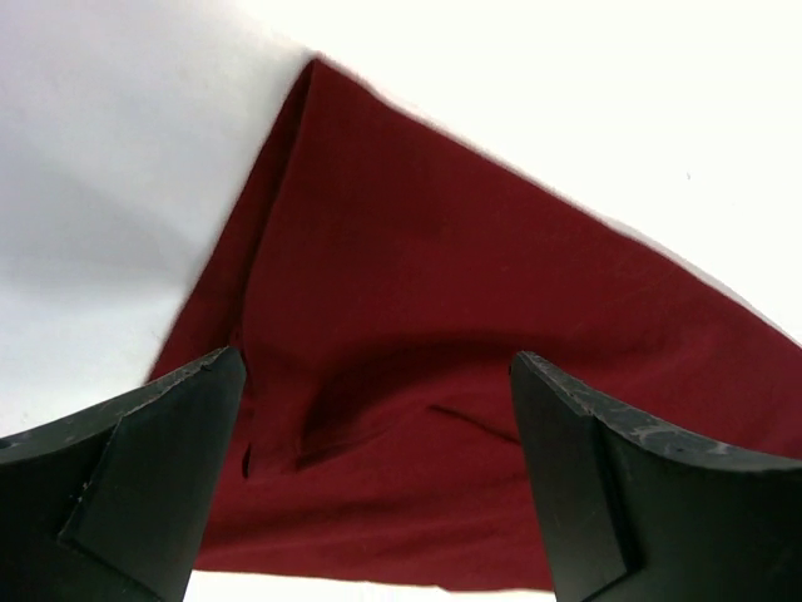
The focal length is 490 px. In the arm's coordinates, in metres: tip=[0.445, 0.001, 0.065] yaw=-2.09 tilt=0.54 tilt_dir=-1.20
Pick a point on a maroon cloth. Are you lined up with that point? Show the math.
Maroon cloth: pixel (385, 266)
Going straight down, the gripper lands at: (336, 298)
Error right in the image ≈ 0.020 m
Error up in the image ≈ 0.011 m
Image right, in the arm's axes = (cos(yaw), sin(yaw)) = (cos(-2.09), sin(-2.09)) = (-0.496, -0.868)
Image up, in the arm's axes = (-sin(yaw), cos(yaw)) = (0.868, -0.496)
Move = error right · image right + error up · image up = 0.020 · (-0.496, -0.868) + 0.011 · (0.868, -0.496) = (0.000, -0.023) m
Goal = tip + move = (0.445, 0.001) + (0.000, -0.023) = (0.445, -0.022) m
Distance to move = √(0.000² + (-0.023)²) = 0.023 m
Lined up (within 0.02 m)? 0.023 ≥ 0.02, so no
